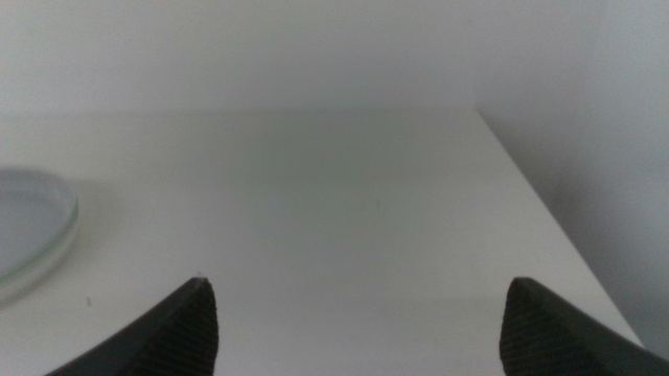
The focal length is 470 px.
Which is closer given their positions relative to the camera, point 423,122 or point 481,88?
point 423,122

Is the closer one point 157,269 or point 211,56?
point 157,269

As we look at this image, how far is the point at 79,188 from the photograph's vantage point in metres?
0.450

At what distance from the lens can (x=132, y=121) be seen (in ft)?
1.831

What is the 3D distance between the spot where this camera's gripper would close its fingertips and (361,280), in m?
0.241

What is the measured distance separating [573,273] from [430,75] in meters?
0.332

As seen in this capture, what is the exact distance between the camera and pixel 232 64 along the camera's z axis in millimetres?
605

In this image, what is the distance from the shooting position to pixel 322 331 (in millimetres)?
315

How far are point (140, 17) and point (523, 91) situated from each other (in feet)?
1.630

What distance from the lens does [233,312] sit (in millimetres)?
326

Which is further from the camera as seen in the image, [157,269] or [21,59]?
[21,59]

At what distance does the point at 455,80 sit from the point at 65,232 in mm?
482

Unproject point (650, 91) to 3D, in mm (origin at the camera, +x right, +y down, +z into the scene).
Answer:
(336, -102, 505)

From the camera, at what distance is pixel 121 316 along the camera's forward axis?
32.0 cm

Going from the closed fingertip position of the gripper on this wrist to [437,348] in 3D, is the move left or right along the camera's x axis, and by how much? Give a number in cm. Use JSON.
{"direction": "right", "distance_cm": 6.0}

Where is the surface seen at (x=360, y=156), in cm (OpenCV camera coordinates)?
(2.7, -3.3, 50.7)

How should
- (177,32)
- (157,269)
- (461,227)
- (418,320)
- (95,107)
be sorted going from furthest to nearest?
(95,107) → (177,32) → (461,227) → (157,269) → (418,320)

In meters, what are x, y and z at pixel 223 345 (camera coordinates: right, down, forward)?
(-0.071, 0.101, 0.303)

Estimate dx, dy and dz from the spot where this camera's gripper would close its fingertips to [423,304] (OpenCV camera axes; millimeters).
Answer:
(57, 53, 220)

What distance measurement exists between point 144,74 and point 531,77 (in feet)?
1.654

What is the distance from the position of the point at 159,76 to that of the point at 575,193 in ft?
1.900

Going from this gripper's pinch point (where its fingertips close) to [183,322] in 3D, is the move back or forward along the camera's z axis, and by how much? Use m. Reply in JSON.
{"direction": "back", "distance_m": 0.023}

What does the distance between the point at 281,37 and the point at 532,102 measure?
348 mm

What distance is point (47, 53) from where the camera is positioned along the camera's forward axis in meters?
0.591

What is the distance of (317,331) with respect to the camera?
1.034ft

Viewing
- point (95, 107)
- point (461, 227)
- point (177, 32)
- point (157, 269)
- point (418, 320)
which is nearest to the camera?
point (418, 320)

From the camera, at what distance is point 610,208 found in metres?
0.573
